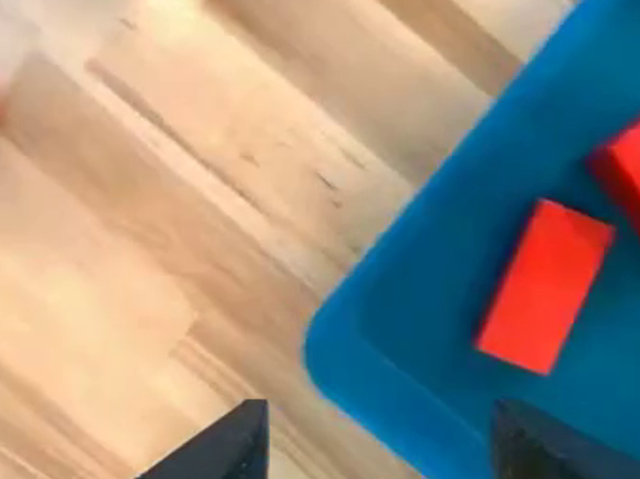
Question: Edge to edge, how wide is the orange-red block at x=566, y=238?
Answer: approximately 1.2 inches

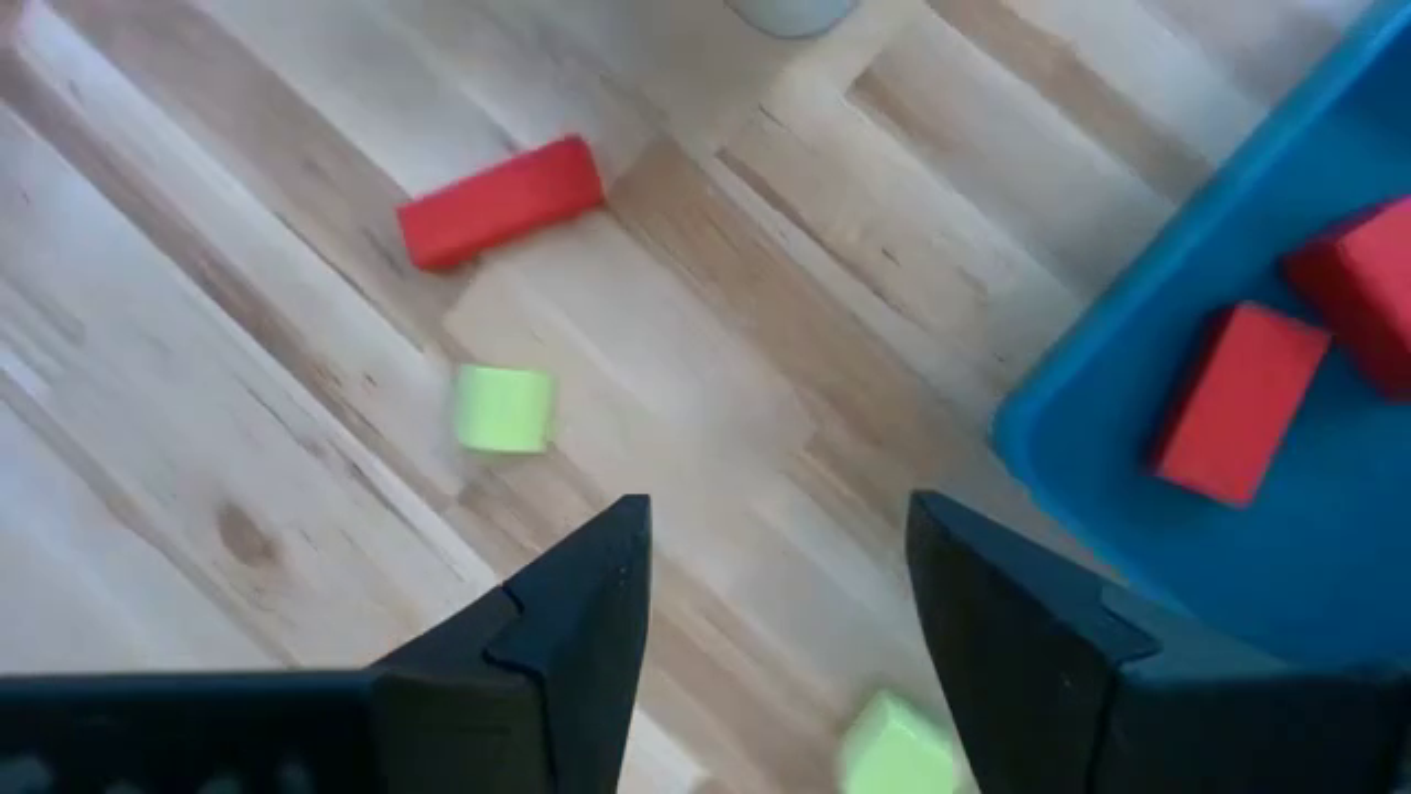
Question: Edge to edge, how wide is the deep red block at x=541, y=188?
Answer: approximately 1.0 inches

